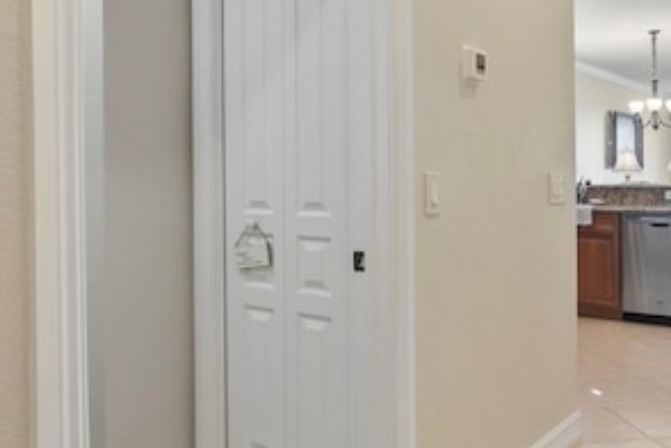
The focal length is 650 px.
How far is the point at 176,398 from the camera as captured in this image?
95.7 inches

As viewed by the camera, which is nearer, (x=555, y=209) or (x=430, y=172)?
(x=430, y=172)

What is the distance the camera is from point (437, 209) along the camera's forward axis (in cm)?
191

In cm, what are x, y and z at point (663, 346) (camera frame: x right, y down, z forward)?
(222, 82, 431)

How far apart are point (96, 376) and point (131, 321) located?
0.20m

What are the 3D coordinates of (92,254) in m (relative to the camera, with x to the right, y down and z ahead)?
(-0.78, 0.09, 2.22)

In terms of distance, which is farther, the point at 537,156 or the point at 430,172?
the point at 537,156

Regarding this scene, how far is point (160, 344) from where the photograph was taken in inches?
93.4

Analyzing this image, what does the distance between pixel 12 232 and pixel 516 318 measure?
5.98 ft

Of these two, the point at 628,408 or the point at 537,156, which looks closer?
the point at 537,156

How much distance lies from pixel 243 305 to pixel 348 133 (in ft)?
2.59

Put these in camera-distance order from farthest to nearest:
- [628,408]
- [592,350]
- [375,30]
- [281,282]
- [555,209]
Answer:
[592,350], [628,408], [555,209], [281,282], [375,30]

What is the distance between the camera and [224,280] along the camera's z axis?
7.90ft

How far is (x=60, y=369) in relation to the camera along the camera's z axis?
3.46 ft

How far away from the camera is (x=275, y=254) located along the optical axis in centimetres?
225

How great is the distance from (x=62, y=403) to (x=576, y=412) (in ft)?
7.78

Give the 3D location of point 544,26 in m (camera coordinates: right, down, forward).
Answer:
(0.83, -0.79, 2.50)

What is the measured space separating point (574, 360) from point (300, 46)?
5.89ft

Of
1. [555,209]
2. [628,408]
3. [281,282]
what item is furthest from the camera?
[628,408]

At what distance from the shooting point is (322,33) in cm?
204

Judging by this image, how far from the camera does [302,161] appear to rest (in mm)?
2139

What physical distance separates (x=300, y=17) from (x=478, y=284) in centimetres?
105

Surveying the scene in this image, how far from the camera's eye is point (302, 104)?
2.13 metres
